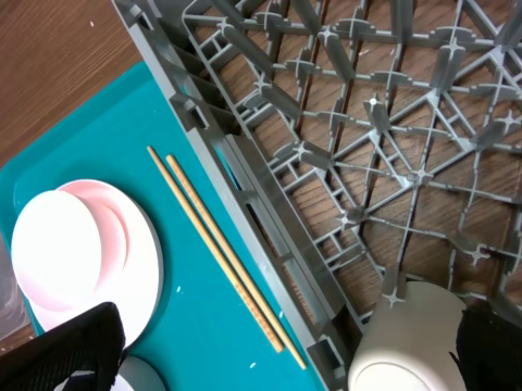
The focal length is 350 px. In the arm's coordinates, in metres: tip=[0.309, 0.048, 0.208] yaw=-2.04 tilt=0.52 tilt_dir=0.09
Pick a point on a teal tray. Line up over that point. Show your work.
Teal tray: at (202, 342)
Spot straight below the gripper: (361, 238)
Error right in the picture ≈ -0.155 m
Error up in the picture ≈ -0.111 m
Picture right, in the arm's axes = (cos(yaw), sin(yaw)) = (cos(-2.04), sin(-2.04)) = (-0.452, -0.892)
Picture up, in the arm's axes = (-sin(yaw), cos(yaw)) = (0.892, -0.452)
Move = error right × picture right + error up × picture up = -0.155 × (-0.452, -0.892) + (-0.111) × (0.892, -0.452) = (-0.029, 0.188) m
New position = tip + move = (0.309, 0.048) + (-0.029, 0.188) = (0.280, 0.236) m
Distance to move = √((-0.029)² + 0.188²) = 0.190 m
Lined up before moving (within 0.02 m)? 0.190 ≥ 0.02, so no
